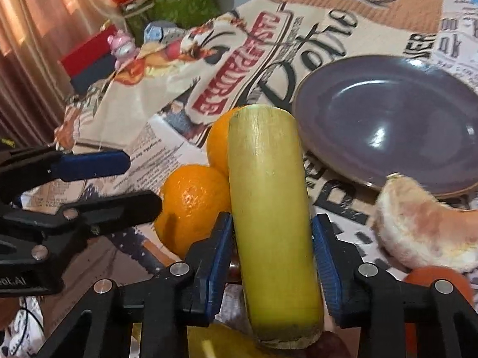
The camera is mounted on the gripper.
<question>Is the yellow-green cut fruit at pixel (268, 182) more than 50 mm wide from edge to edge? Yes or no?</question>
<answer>no</answer>
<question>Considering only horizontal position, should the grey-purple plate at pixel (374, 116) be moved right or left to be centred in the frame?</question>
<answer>left</answer>
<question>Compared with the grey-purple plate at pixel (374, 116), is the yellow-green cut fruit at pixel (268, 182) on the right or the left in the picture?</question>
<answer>left</answer>
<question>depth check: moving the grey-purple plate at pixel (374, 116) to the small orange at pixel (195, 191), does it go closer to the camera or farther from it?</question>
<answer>closer</answer>
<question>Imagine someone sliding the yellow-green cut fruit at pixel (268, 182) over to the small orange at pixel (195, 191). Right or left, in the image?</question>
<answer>left</answer>
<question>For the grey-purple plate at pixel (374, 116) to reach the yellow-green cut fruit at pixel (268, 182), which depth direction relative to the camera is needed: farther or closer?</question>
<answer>closer</answer>
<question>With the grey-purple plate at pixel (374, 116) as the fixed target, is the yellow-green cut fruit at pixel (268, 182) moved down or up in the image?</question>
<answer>up</answer>
